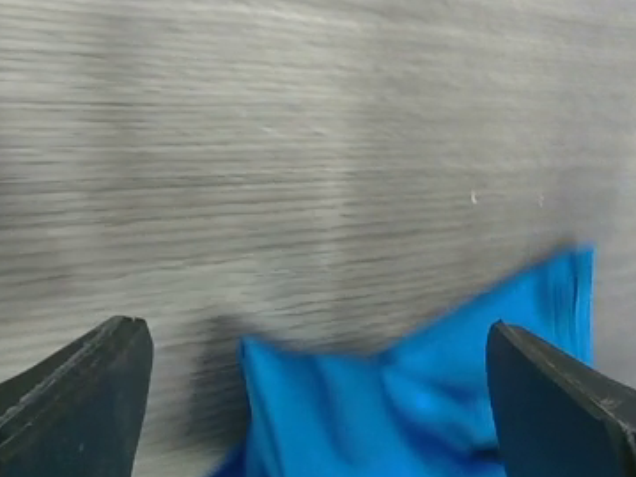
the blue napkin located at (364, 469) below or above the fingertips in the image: below
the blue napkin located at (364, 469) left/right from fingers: right by 1.1 cm
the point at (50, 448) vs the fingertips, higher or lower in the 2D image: lower
